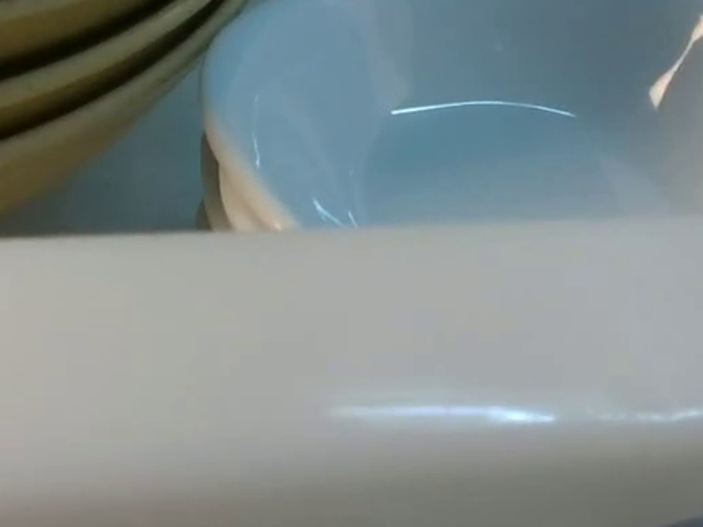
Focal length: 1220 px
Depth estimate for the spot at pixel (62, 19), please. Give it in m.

About 0.211 m.

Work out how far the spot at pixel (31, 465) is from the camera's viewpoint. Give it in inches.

About 4.4 in.

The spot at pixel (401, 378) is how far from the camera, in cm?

About 12.2 cm.

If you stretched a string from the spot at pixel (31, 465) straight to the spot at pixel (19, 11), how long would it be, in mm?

About 108 mm.

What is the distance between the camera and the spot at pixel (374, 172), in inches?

About 9.8 in.

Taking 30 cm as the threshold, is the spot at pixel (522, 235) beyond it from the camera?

No.

